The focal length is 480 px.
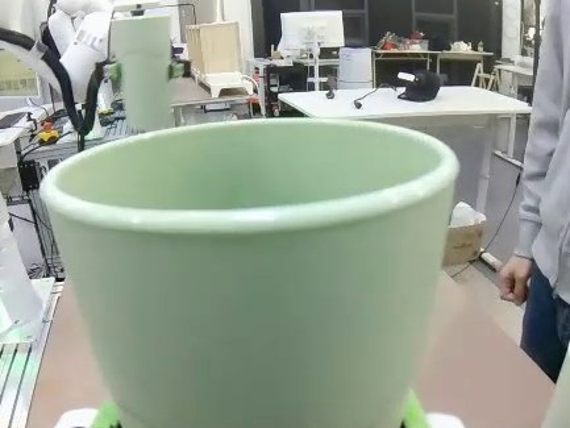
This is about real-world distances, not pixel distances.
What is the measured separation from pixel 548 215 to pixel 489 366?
284 millimetres

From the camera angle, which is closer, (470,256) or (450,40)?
(470,256)

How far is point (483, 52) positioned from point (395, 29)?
1306 mm

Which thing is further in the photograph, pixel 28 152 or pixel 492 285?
pixel 492 285

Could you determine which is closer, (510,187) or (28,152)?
(28,152)

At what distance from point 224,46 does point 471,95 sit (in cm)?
127.4

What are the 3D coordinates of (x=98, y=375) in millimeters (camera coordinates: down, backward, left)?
(199, -520, 225)

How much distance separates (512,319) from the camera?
2.06 meters

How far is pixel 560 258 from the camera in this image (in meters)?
0.63

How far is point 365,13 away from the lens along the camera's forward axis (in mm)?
5805

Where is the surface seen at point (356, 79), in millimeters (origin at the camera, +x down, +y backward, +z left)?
(-1442, -4927, -785)

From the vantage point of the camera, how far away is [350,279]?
60mm

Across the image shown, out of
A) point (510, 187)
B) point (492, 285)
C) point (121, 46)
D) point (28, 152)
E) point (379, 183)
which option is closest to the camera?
point (379, 183)

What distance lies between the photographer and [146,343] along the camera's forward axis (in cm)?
6.3

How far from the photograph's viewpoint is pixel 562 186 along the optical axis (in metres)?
0.62

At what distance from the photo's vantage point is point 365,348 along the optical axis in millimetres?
67

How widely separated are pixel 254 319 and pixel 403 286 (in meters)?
0.02

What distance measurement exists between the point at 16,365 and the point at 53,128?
1.95 m

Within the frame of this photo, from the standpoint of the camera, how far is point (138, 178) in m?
0.11

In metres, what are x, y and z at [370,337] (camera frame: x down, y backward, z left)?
(0.018, -0.066, -0.013)

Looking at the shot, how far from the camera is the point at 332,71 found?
5328 mm

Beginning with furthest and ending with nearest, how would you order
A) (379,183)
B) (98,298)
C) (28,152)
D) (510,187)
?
(510,187), (28,152), (379,183), (98,298)

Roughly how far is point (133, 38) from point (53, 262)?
7.086 ft
